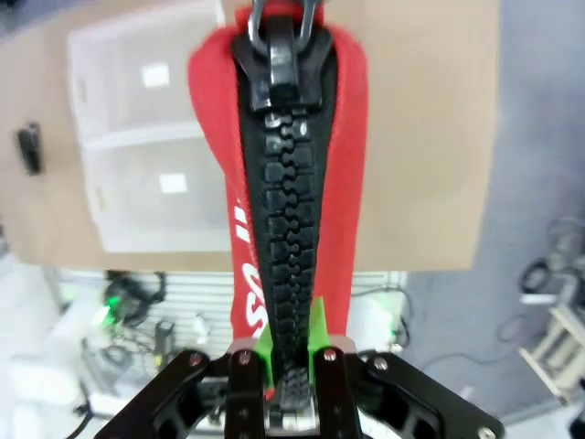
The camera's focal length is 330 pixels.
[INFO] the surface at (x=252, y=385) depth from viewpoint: 9.0 cm
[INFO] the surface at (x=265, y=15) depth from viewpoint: 8.1 cm
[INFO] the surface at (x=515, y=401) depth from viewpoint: 230.8 cm
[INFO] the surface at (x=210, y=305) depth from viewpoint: 89.4 cm
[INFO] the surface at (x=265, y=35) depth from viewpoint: 8.0 cm
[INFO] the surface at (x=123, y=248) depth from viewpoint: 60.1 cm
